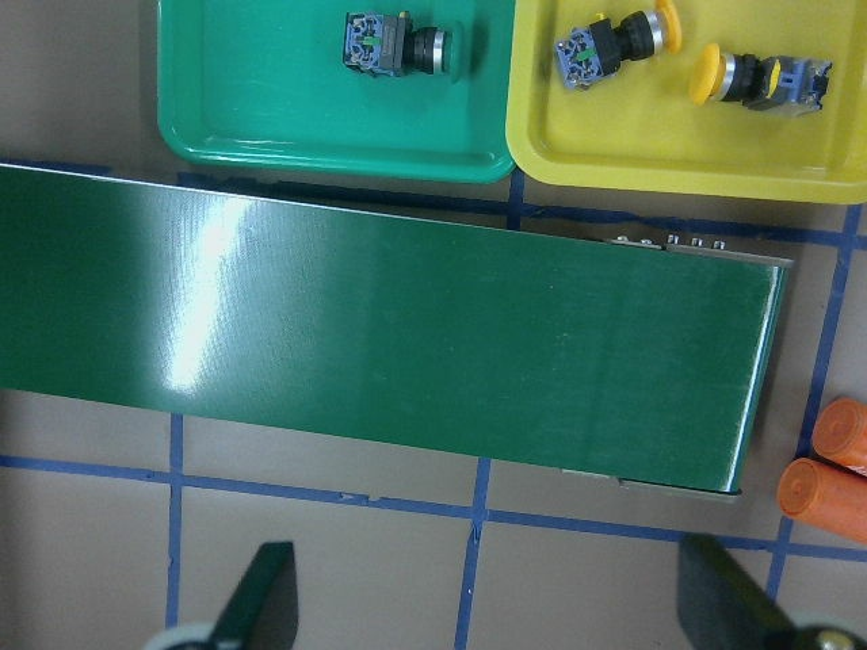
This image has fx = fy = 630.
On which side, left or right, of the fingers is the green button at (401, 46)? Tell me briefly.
Going by the photo, left.
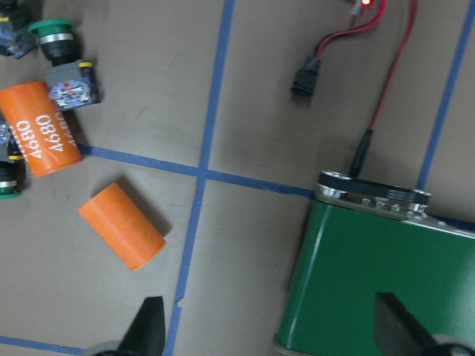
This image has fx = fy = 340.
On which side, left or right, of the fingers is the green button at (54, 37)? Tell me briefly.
Going by the photo, left.
